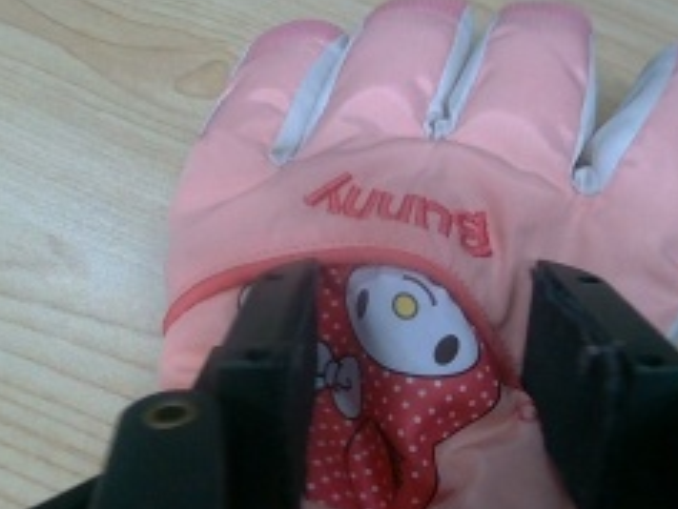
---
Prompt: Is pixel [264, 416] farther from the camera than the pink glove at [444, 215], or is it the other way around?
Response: pink glove at [444, 215]

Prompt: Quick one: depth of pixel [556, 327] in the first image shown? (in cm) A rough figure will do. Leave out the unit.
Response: 8

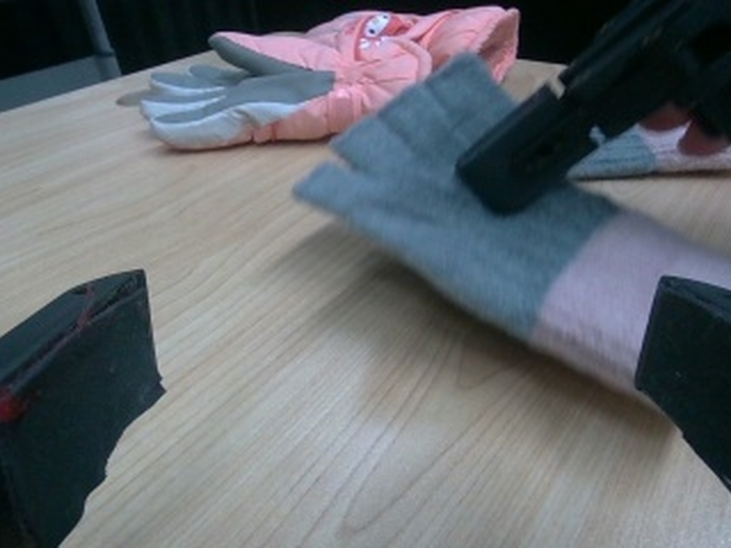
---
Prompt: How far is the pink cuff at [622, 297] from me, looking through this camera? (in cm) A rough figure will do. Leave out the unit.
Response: 15

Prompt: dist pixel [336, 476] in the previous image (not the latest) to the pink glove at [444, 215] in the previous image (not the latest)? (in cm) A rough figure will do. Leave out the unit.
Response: 4

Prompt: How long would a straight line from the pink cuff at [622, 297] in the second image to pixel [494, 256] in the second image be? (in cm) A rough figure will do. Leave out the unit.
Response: 4

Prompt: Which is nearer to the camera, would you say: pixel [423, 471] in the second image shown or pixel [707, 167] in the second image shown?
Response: pixel [423, 471] in the second image shown

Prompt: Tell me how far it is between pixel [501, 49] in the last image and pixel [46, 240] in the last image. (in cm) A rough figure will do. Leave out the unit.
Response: 35

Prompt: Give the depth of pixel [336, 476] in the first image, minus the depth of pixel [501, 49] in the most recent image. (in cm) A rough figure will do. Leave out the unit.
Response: -31

